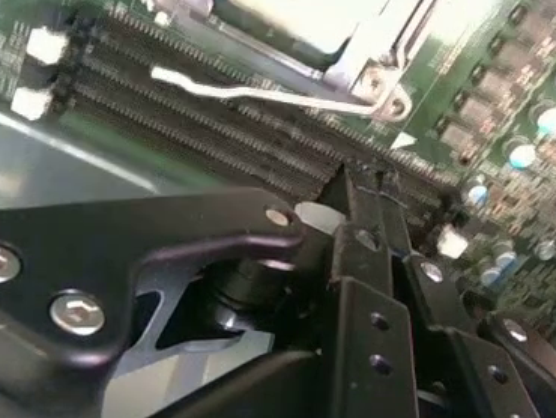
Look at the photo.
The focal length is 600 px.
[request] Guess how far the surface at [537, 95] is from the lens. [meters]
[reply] It's 0.193 meters away.
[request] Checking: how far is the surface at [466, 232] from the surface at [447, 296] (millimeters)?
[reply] Best guess: 94 millimeters.
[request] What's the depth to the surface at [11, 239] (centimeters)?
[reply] Approximately 7.7 centimeters.
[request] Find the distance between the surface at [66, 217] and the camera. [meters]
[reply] The depth is 0.085 meters.
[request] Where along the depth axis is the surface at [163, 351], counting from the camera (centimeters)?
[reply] Roughly 9.9 centimeters from the viewpoint.
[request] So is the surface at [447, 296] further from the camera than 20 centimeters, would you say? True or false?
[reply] False
